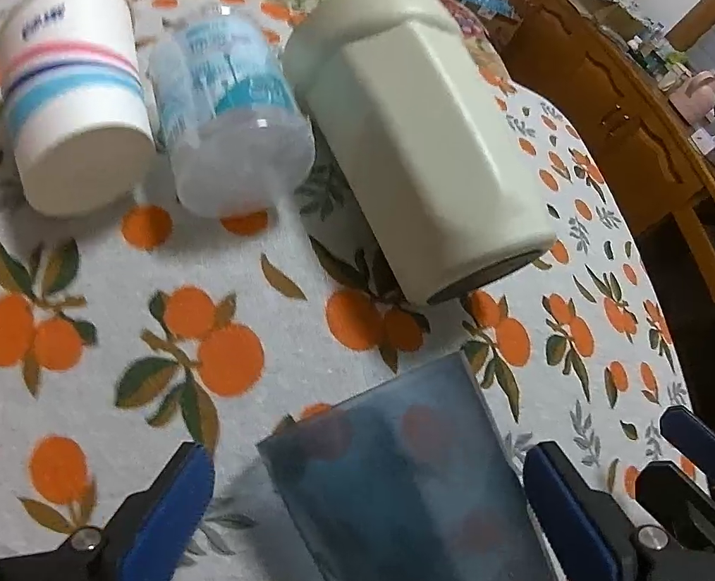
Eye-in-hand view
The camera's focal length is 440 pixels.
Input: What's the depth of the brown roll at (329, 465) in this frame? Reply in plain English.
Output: I can't spot any brown roll.
Input: Any cream faceted tumbler in view?
Output: yes
Input: Find the depth of the spot at pixel (390, 476). Reply in plain English.
Output: Measured from the camera, the spot at pixel (390, 476) is 9.8 cm away.
Input: Seen from the camera, which is farther off, the blue translucent cup at (416, 539) or the spot at pixel (282, 245)? Reply in plain English.
Output: Seen from the camera, of the blue translucent cup at (416, 539) and the spot at pixel (282, 245) the further one is the spot at pixel (282, 245).
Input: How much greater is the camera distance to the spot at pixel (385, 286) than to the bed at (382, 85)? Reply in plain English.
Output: I don't see any bed in this image.
